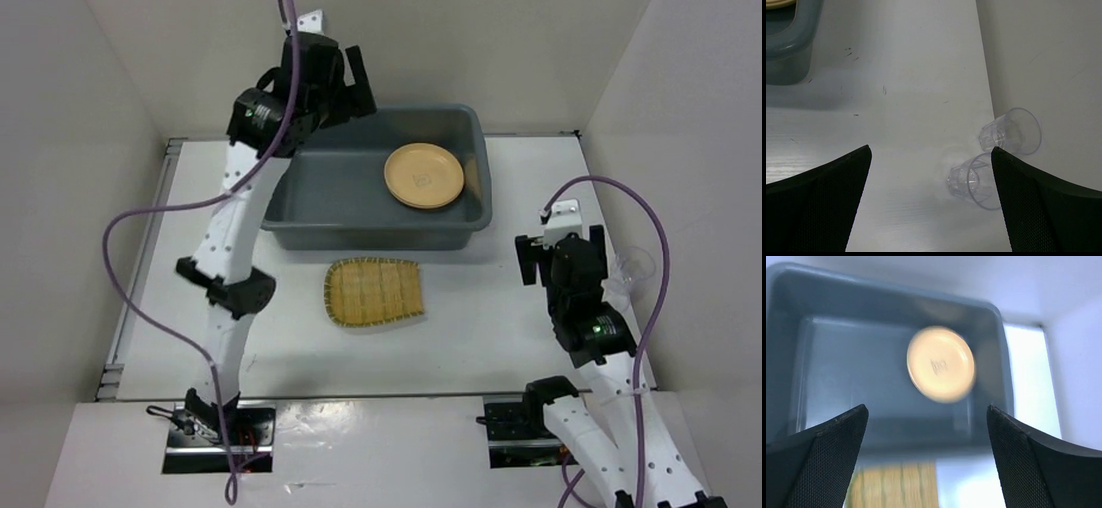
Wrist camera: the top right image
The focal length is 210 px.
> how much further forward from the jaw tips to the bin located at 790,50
To be level with the bin located at 790,50, the gripper must still advance 9.7 cm.
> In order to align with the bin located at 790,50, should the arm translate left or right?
Relative to the gripper, the bin located at 790,50 is on the left.
